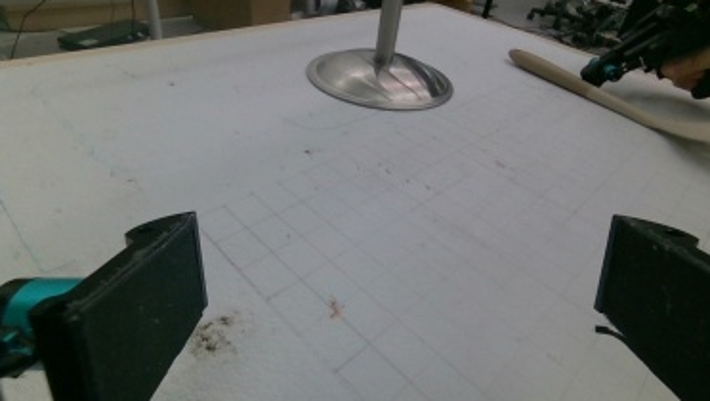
Prompt: Quick one: the surface at (501, 134) nearer the lens than the surface at (584, 310)?
a) No
b) Yes
Response: a

Prompt: I wonder if the surface at (10, 182) is further away from the camera than the surface at (346, 317).
a) Yes
b) No
Response: a

Prompt: What is the distance between the camera and the surface at (510, 291)?
a) 108mm
b) 217mm
Response: b

Prompt: How much distance separates the camera from the surface at (117, 109)?
a) 227mm
b) 319mm
Response: b

Prompt: depth of the surface at (224, 123)
a) 321mm
b) 80mm
c) 127mm
d) 202mm
Response: a

Prompt: Estimate the true distance between the surface at (10, 182) and the surface at (346, 317).
a) 211mm
b) 431mm
Response: a

